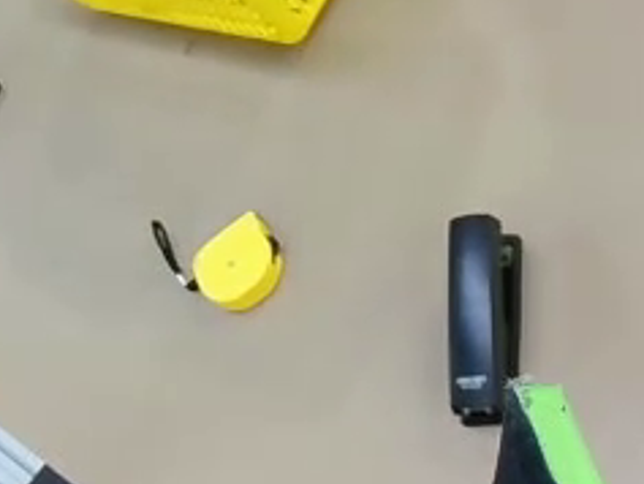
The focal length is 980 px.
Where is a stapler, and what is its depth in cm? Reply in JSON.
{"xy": [479, 308], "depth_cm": 52.6}
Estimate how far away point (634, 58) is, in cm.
61.4
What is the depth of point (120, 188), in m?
0.81
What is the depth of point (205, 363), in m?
0.66
